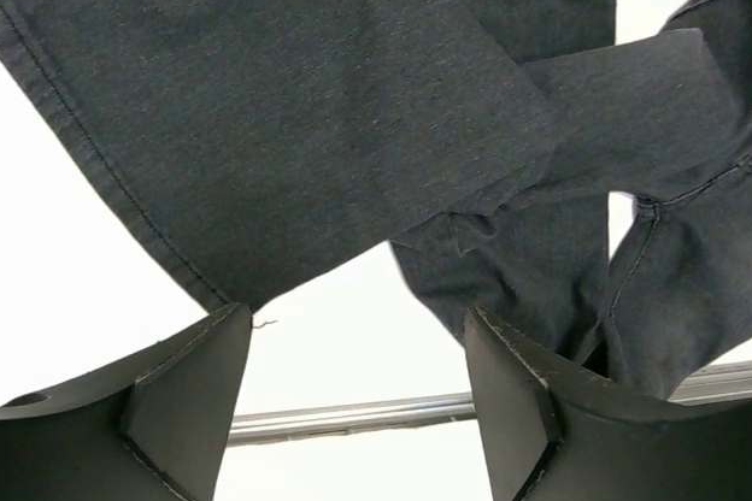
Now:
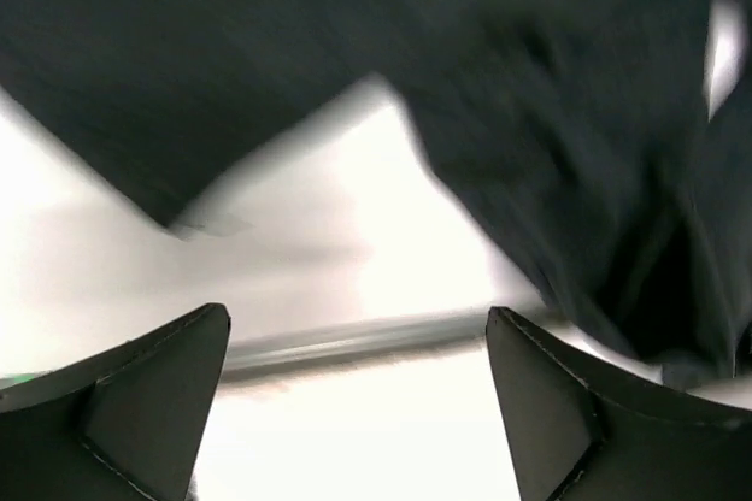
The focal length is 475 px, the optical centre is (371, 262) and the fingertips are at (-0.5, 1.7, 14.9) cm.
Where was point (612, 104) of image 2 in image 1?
[538, 245]
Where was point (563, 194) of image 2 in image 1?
[508, 306]
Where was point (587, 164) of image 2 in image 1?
[523, 285]
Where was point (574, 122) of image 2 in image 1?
[511, 256]
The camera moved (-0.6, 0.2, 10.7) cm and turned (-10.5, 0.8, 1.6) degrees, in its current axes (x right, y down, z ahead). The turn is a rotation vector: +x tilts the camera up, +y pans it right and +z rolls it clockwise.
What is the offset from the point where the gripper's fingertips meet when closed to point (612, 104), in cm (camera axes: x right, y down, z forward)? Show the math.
Match in image 1: (538, 245)
Lens distortion: small
Without the rotation = (538, 245) rotated by (10.5, -0.8, -1.6) degrees = (533, 152)
Shift in x = 533 - 612 = -79 px
Pixels from centre = 533 - 371 = 162 px
Depth = (focal length × move right - pixels from centre × move ahead) / shift = (475 × (-0.6) - 162 × 10.7) / (-79) = (-285 - 1733.4) / (-79) = -2018.4 / (-79) = 25.5 cm
Right of the camera ≈ 13.1 cm
Down from the camera ≈ -8.6 cm
Offset = (right, down, depth) - fingertips = (13.1, -8.6, 25.5) - (-0.5, 1.7, 14.9) = (13.6, -10.3, 10.6) cm
Would closing now pinch that exact spot? no
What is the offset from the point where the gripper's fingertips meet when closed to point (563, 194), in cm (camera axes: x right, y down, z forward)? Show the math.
Match in image 1: (508, 306)
Lens distortion: small
Without the rotation = (508, 306) rotated by (10.5, -0.8, -1.6) degrees = (501, 215)
Shift in x = 501 - 563 = -62 px
Pixels from centre = 501 - 371 = 130 px
Depth = (focal length × move right - pixels from centre × move ahead) / shift = (475 × (-0.6) - 130 × 10.7) / (-62) = (-285 - 1391) / (-62) = -1676 / (-62) = 27.0 cm
Right of the camera = (x - centre x) × depth / focal length = (563 - 371) × 27.0 / 475 = 10.9 cm
Down from the camera = (y - centre y) × depth / focal length = (194 - 262) × 27.0 / 475 = -3.9 cm
Offset = (right, down, depth) - fingertips = (10.9, -3.9, 27.0) - (-0.5, 1.7, 14.9) = (11.4, -5.6, 12.1) cm
Would closing now pinch that exact spot? no
